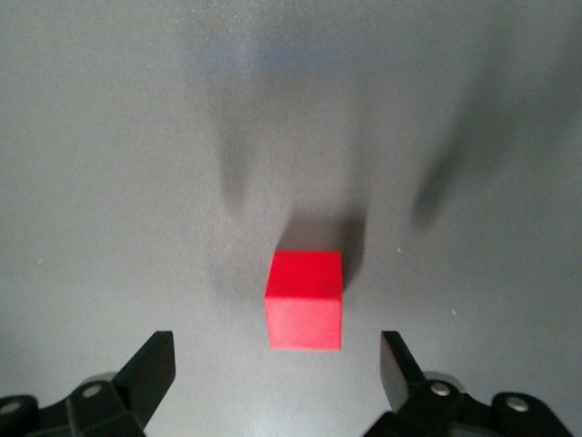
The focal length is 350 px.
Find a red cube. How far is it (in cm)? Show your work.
Location: (304, 293)
Edge pixels: (303, 251), (303, 349)
Span in the image = 349 - 251 = 98 px
True span ≈ 4.9 cm
Depth = focal length × true span / span in the image = 350 × 4.9 / 98 = 17.5 cm
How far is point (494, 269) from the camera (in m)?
0.183
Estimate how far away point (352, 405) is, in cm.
25.9
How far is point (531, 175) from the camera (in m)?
0.154
